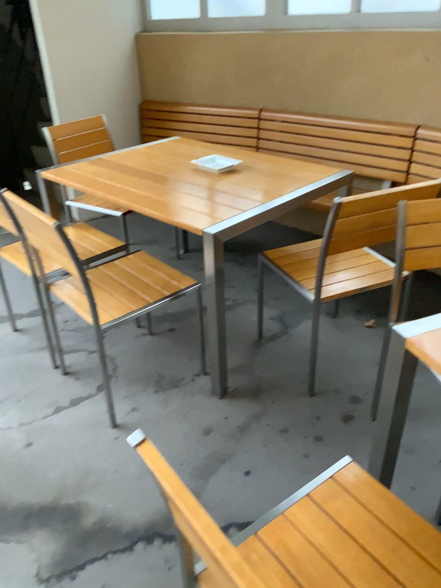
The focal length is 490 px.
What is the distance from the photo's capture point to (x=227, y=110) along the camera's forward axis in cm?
346

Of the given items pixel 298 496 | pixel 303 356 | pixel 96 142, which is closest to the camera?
pixel 298 496

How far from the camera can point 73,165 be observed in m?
2.45

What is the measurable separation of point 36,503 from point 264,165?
1.67 meters

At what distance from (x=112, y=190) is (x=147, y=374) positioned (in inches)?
31.7

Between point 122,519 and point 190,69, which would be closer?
point 122,519

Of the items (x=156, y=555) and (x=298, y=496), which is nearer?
(x=298, y=496)

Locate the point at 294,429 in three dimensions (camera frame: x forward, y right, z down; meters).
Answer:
(1.83, 0.28, 0.53)

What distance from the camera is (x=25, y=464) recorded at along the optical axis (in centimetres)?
172

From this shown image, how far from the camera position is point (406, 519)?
1.00 meters

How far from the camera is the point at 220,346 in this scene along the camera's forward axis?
6.28ft

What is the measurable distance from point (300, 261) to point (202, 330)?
557 mm

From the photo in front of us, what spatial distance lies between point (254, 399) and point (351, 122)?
71.9 inches

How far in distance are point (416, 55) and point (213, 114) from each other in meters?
1.43

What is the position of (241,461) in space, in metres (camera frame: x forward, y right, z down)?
(1.71, 0.08, 0.61)

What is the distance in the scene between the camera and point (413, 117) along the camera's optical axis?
8.75ft

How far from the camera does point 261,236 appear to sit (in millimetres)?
3297

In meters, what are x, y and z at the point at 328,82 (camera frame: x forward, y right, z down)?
(2.96, 0.66, -1.24)

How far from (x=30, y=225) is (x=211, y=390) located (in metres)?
0.95

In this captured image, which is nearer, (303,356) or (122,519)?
(122,519)

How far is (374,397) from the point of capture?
193cm

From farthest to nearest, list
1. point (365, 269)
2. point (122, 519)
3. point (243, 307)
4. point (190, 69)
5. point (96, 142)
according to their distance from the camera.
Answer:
point (190, 69) > point (96, 142) > point (243, 307) > point (365, 269) > point (122, 519)

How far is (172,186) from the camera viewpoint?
2.05 meters
